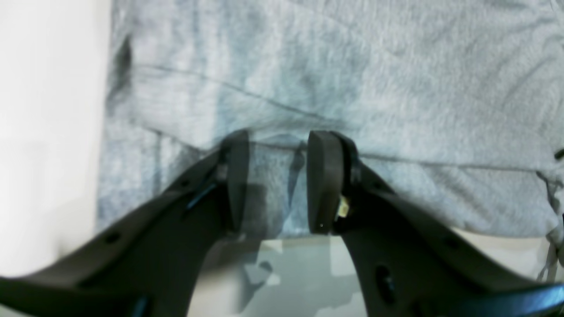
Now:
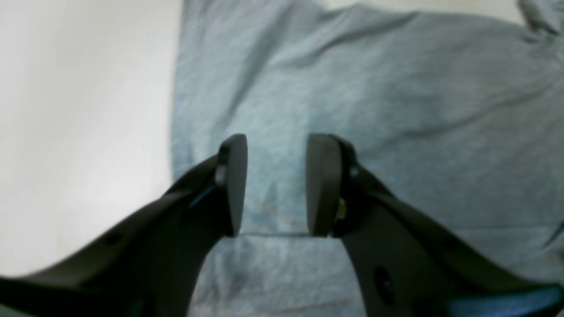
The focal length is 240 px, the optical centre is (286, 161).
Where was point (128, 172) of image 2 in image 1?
out of view
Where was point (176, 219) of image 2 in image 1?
on the gripper
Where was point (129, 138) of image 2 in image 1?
out of view
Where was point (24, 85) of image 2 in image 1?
out of view
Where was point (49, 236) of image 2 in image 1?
out of view
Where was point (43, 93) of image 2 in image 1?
out of view
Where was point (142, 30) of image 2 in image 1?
out of view
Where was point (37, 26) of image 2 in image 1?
out of view
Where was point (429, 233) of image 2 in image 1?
on the gripper
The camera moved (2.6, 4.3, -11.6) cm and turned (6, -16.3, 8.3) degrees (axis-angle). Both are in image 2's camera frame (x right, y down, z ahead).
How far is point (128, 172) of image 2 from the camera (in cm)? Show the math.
Same point in image 1: out of view, so can't triangulate
Estimated depth ≈ 22.4 cm
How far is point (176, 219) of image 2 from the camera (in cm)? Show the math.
Same point in image 1: it moves with the camera, so can't triangulate
Estimated depth ≈ 7.1 cm
